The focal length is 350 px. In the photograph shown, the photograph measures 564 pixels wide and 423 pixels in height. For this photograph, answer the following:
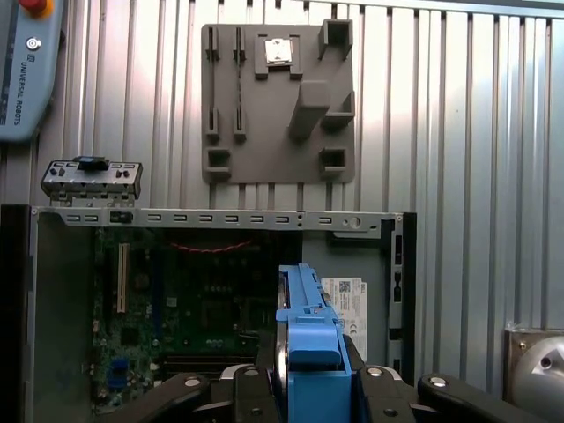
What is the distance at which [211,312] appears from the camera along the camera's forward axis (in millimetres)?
450

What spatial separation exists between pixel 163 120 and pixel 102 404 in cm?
38.0

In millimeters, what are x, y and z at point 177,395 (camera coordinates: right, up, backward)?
(-29, -51, -97)

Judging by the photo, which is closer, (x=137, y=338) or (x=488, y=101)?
(x=137, y=338)

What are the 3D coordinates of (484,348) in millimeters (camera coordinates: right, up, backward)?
(287, -188, -490)

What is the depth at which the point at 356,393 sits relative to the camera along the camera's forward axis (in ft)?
0.36

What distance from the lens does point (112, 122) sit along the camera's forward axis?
0.47m

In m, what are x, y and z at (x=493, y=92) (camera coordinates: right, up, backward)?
(0.308, 0.178, -0.500)

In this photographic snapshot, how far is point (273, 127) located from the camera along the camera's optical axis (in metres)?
0.47

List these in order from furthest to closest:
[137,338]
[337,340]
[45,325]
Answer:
[137,338], [45,325], [337,340]

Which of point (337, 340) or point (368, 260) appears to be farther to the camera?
point (368, 260)

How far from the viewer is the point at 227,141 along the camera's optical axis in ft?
1.52

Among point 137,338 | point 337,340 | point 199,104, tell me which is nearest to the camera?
point 337,340

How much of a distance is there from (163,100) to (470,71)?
1.441ft

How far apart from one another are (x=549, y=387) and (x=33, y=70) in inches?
30.33

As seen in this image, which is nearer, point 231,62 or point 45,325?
point 45,325

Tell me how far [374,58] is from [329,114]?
0.436ft

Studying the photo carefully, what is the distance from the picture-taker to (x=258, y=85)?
47.1cm

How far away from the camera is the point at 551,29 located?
1.667 ft

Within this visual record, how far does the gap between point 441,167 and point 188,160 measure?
0.35 metres

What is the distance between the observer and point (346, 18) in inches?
19.41

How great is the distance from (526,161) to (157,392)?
0.57 meters

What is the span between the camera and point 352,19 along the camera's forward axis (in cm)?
49.3
